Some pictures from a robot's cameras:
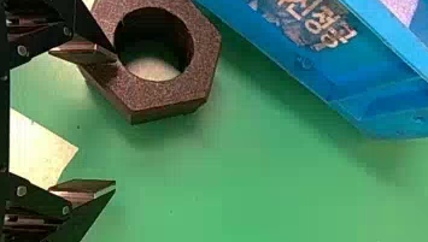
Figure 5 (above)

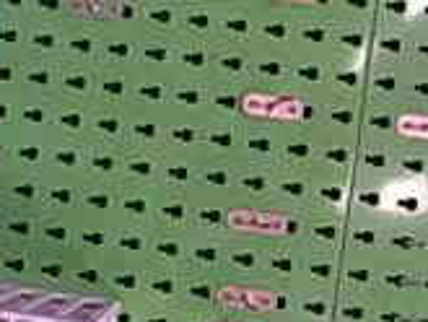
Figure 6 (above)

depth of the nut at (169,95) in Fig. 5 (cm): 16.9
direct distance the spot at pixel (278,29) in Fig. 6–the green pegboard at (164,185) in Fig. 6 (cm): 25.8
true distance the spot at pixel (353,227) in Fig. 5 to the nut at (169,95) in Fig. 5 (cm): 22.6
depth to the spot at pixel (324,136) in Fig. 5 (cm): 25.7
